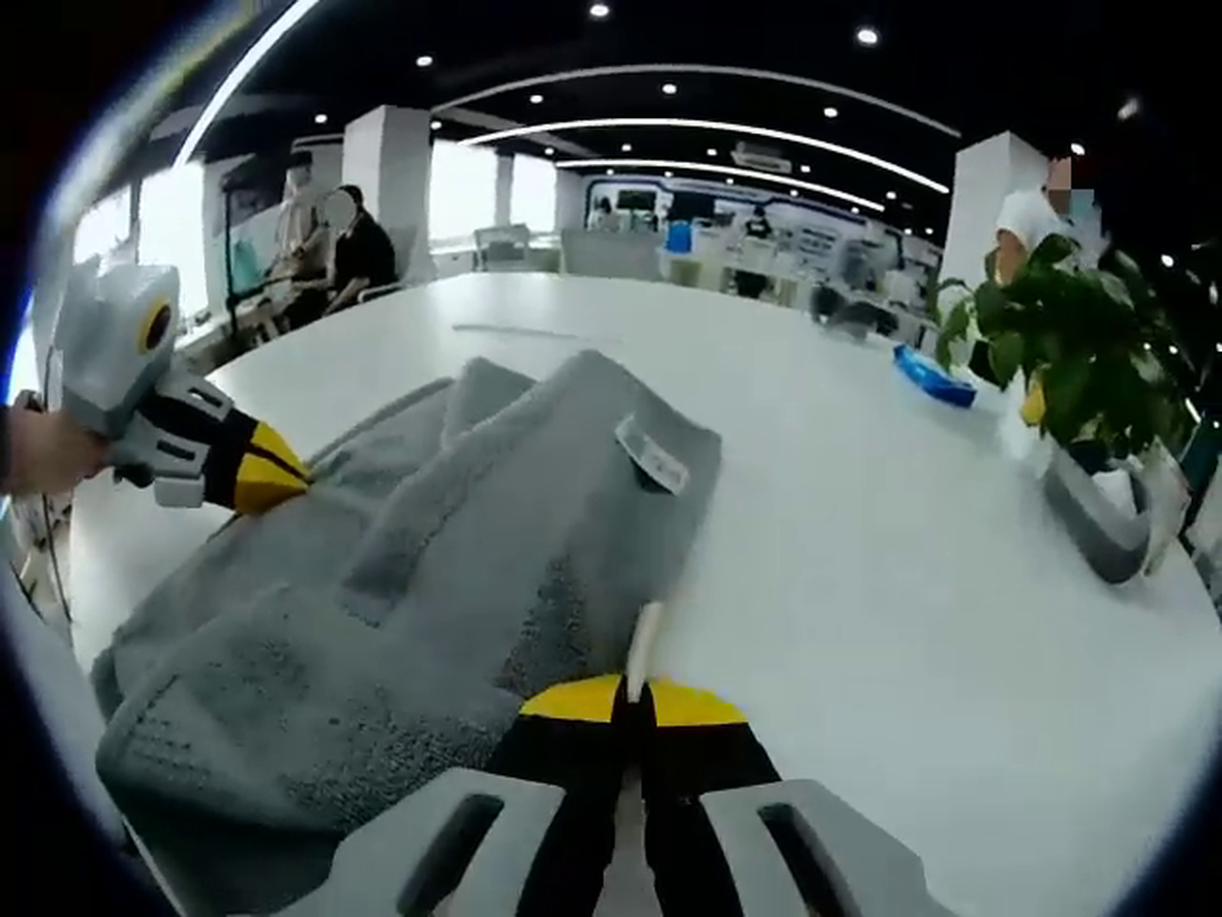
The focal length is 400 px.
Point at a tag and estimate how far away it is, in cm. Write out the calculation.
Position in the image: (669, 472)
Opposite edges: (618, 424), (683, 488)
Size in the image = sqrt((683 - 618)**2 + (488 - 424)**2) = 91 px
Physical size ~ 4.5 cm
Distance = focal length * physical size / size in the image = 400 * 4.5 / 91 = 19.8 cm
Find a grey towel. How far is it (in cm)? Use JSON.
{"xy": [354, 640], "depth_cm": 10.5}
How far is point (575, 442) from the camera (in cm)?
18.3
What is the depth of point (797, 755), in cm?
10.1
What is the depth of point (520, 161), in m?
4.12
